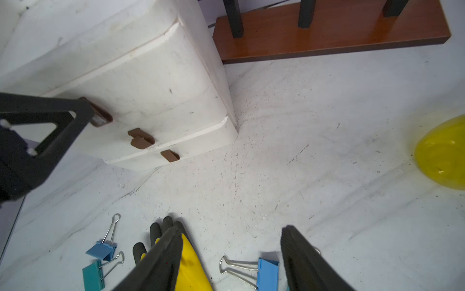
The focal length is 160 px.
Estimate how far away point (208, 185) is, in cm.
33.1
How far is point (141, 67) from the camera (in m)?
0.167
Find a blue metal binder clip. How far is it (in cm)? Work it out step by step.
Pixel: (267, 268)
Edge pixels: (219, 271), (278, 275)
Size in the image = sqrt((278 - 219)^2 + (275 - 271)^2) = 59 px
Physical size ≈ 9.8 cm
Distance = focal length * physical size / size in the image = 160 * 9.8 / 59 = 26.6 cm
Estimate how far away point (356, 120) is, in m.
0.295
